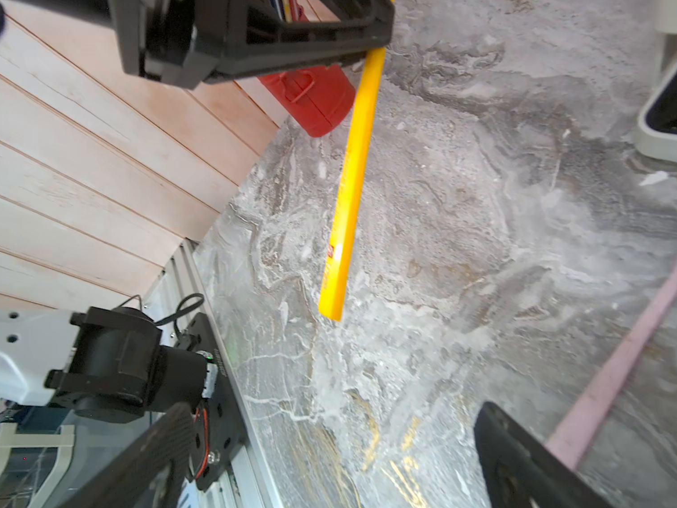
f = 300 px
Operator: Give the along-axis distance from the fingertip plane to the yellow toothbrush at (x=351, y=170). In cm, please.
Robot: Approx. 8 cm.
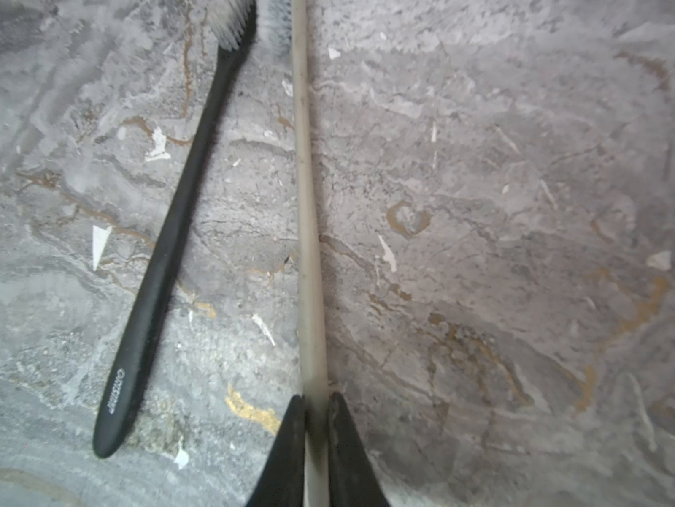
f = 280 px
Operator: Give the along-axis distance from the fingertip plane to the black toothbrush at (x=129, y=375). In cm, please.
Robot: Approx. 2 cm.
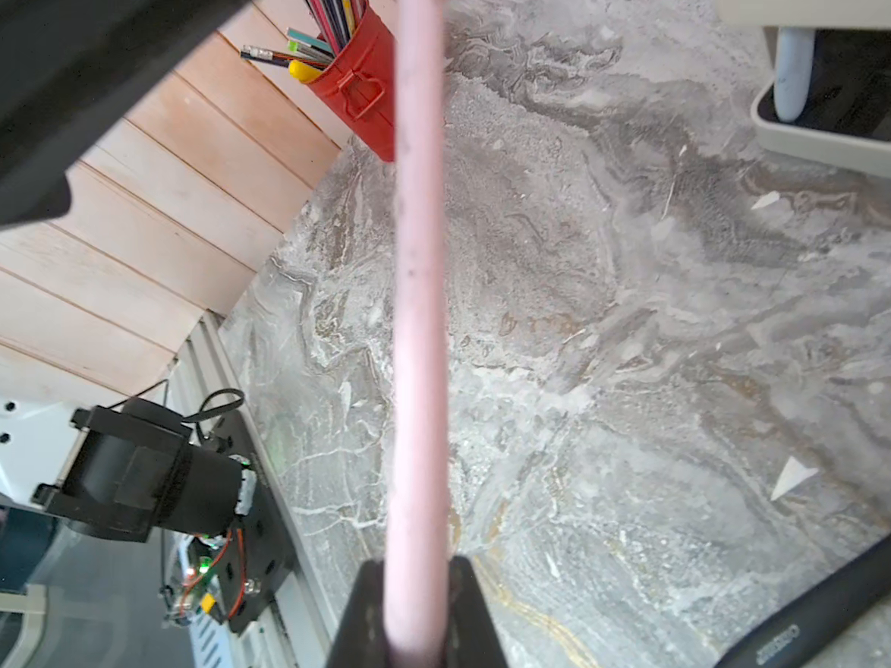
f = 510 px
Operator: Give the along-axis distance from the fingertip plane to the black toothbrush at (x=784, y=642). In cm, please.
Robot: Approx. 5 cm.
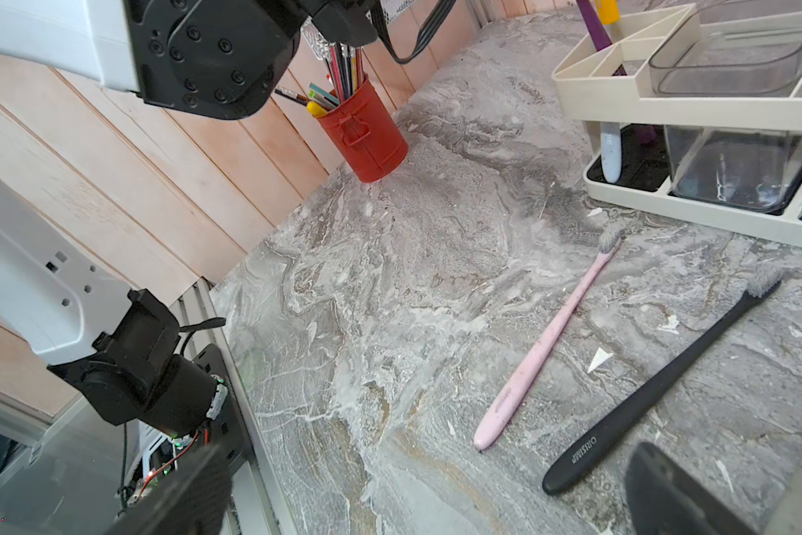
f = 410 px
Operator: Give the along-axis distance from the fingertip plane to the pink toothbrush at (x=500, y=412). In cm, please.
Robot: Approx. 14 cm.
